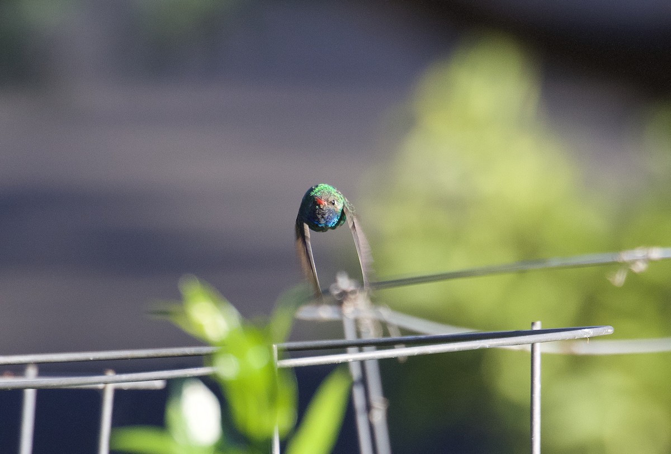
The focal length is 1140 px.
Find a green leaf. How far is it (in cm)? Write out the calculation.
Location: (205, 312)
Edges: (180, 280), (227, 335)
Size in pixels = √((227 − 180)² + (335 − 280)²) = 72 px
True size ≈ 2.6 cm
Depth = focal length × true size ÷ size in pixels = 1140 × 2.6 ÷ 72 = 41.2 cm
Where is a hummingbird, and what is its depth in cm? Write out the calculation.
Location: (324, 219)
Edges: (317, 184), (364, 289)
Size in pixels = √((364 − 317)² + (289 − 184)²) = 115 px
True size ≈ 5.5 cm
Depth = focal length × true size ÷ size in pixels = 1140 × 5.5 ÷ 115 = 54.5 cm
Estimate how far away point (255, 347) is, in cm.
40.1
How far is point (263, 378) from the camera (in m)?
0.399
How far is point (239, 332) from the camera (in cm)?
40.6
